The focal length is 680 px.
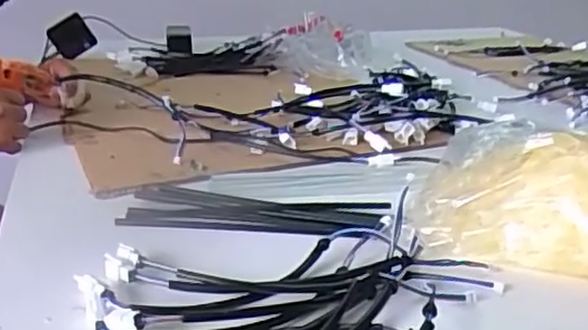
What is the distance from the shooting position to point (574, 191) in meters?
0.595

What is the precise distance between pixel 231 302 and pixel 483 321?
20.1cm

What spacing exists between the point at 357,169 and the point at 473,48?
0.930m

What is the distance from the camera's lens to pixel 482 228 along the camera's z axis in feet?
2.033

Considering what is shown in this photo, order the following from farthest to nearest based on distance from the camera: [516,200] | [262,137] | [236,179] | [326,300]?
1. [262,137]
2. [236,179]
3. [516,200]
4. [326,300]

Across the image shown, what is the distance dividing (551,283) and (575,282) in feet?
0.064

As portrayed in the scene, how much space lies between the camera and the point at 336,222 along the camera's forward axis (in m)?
0.681

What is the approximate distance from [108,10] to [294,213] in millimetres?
1726

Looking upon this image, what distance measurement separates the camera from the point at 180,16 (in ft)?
7.503

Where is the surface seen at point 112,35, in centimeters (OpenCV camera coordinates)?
(-41.5, -29.8, 157.5)

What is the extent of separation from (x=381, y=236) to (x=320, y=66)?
78.8 centimetres

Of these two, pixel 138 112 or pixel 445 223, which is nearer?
pixel 445 223

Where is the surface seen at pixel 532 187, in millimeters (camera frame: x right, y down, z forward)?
(221, 21, 621)

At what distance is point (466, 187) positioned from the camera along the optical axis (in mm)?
661

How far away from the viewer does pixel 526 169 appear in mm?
642

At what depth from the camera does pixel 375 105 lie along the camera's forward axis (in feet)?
3.159

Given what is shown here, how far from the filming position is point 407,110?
0.948 metres

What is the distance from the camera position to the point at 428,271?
0.578 meters

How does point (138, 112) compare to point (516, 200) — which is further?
point (138, 112)

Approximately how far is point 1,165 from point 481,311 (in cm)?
87.1

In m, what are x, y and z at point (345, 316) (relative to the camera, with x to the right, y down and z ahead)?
(0.040, 0.117, 0.525)

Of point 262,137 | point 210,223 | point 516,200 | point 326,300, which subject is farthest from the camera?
point 262,137

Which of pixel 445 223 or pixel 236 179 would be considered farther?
pixel 236 179
